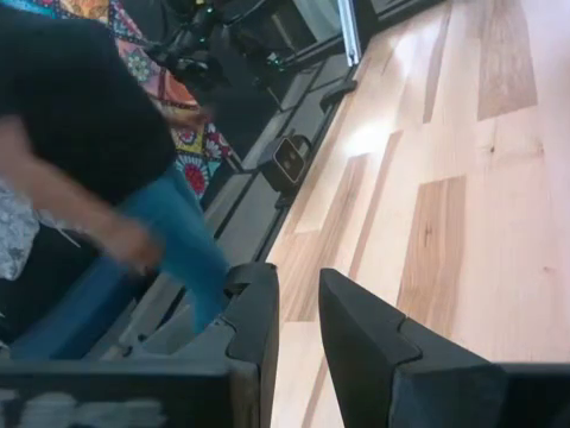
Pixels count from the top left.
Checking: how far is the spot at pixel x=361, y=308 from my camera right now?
0.08 m
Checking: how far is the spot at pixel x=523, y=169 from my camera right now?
0.29 m
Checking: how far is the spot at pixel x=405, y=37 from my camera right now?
0.63 m
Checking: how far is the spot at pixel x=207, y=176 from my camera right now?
2.67 m
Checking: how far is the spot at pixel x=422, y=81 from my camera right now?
0.49 m
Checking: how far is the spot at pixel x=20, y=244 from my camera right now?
1.43 m
